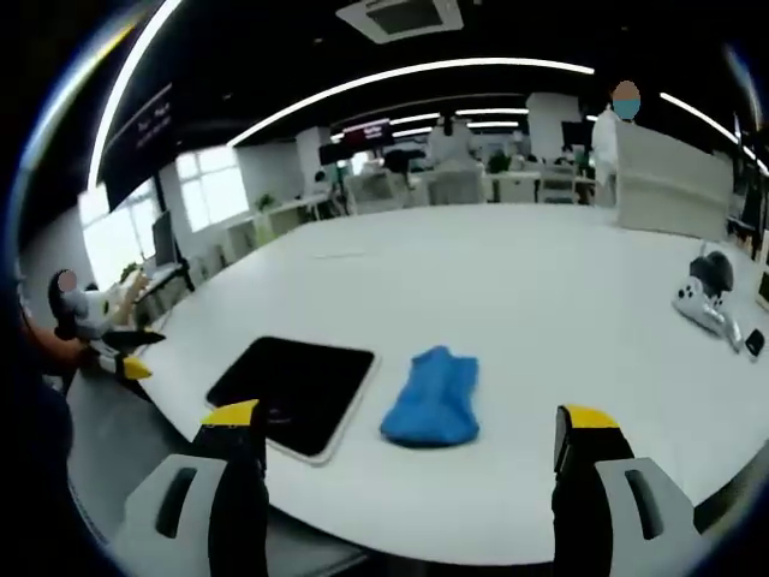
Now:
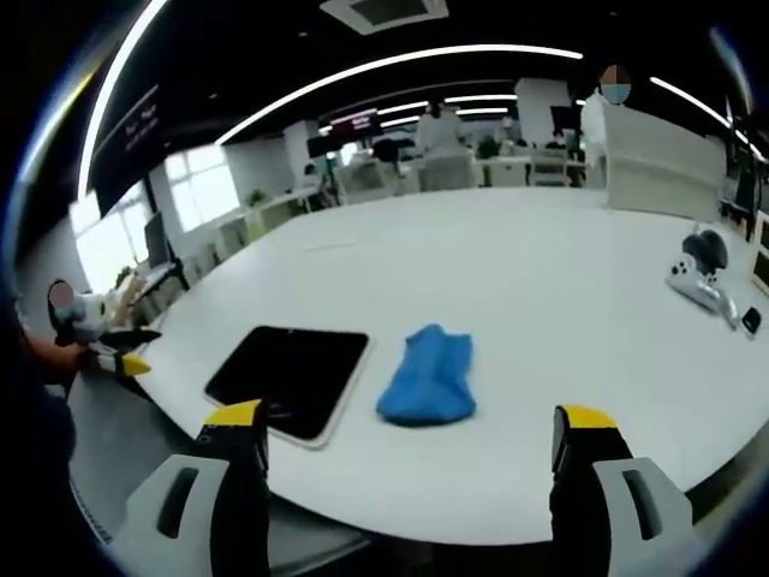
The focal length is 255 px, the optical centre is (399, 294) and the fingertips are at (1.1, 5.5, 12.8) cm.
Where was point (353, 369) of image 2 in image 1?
[358, 387]
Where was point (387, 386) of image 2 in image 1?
[392, 406]
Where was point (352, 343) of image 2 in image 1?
[358, 360]
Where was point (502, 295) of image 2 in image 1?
[509, 315]
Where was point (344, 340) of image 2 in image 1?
[349, 357]
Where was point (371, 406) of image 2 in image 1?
[375, 426]
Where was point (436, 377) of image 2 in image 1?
[442, 398]
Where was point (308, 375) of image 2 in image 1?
[312, 390]
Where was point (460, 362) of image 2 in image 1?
[466, 384]
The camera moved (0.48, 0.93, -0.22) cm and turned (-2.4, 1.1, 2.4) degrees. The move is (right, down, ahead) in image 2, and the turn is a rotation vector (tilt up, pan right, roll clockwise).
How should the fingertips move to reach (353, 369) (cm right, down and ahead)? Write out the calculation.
Same point in image 1: (358, 387)
Lens distortion: small
Without the rotation = (358, 387) rotated by (2.4, -1.1, -2.4) degrees = (357, 377)
Disparity in y = 377 - 369 = 8 px, too small to triangulate
Depth by eye ≈ 27.4 cm
Right of the camera ≈ -5.1 cm
Down from the camera ≈ 8.5 cm
Offset = (right, down, depth) - fingertips = (-5.1, 8.5, 27.4) - (1.1, 5.5, 12.8) = (-6.2, 3.0, 14.6) cm
Would the fingertips close on that exact spot? no
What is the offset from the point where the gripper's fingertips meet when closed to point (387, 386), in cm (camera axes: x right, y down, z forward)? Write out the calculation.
Same point in image 1: (392, 406)
Lens distortion: small
Without the rotation = (392, 406) rotated by (2.4, -1.1, -2.4) degrees = (392, 394)
Disparity in y = 394 - 386 = 8 px, too small to triangulate
Depth by eye ≈ 25.3 cm
Right of the camera ≈ -1.2 cm
Down from the camera ≈ 9.6 cm
Offset = (right, down, depth) - fingertips = (-1.2, 9.6, 25.3) - (1.1, 5.5, 12.8) = (-2.3, 4.1, 12.5) cm
Would the fingertips close on that exact spot? no
